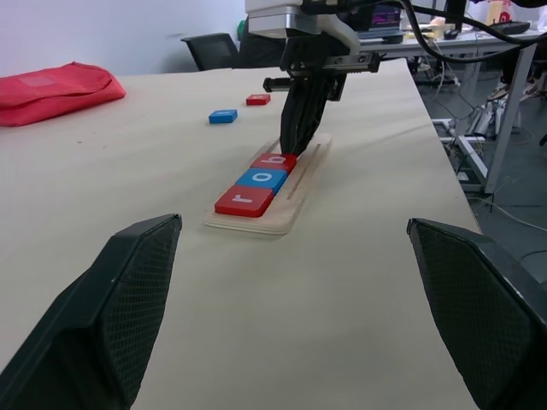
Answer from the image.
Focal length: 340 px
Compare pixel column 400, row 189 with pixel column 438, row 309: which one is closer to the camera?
Pixel column 438, row 309
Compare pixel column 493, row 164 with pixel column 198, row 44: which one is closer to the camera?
Pixel column 198, row 44
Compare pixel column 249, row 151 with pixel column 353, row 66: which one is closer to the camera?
Pixel column 353, row 66
